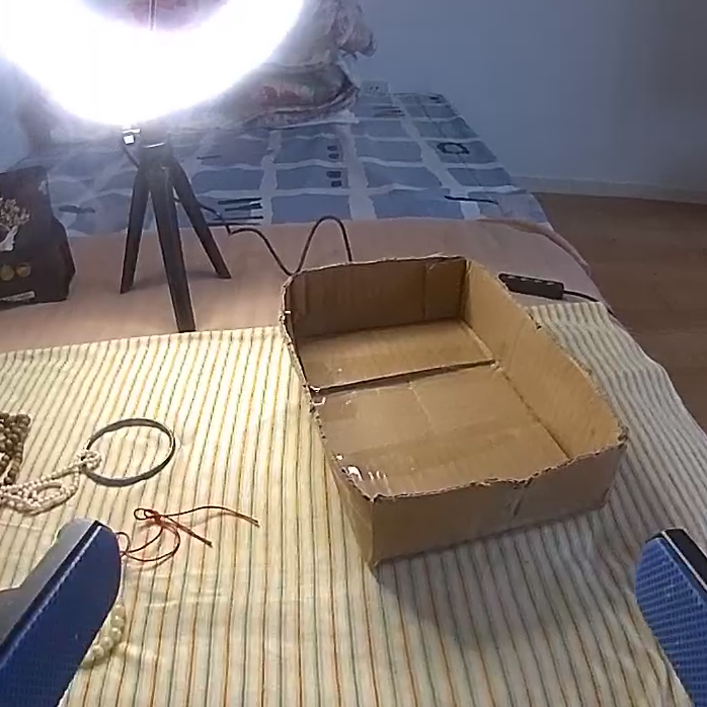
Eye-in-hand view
**Does the cardboard box at column 459, row 423 stretch wider than 24 centimeters?**
nope

